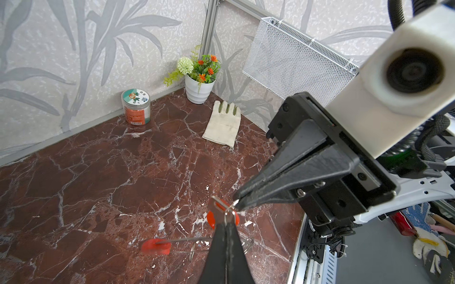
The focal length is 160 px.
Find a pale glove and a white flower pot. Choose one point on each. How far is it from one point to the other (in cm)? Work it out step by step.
Pale glove: pixel (223, 123), depth ≈ 69.2 cm
White flower pot: pixel (199, 90), depth ≈ 66.1 cm
Gap across the image ≈ 15.7 cm
Depth gap = 69.2 − 66.1 = 3.1 cm
Straight-line distance = √(gap across the image² + depth gap²) = √(15.7² + 3.1²) = 16.0 cm
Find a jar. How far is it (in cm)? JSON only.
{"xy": [136, 106], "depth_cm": 50.5}
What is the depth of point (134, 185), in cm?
44.1
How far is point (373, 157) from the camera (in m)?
0.119
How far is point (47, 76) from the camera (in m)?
0.390
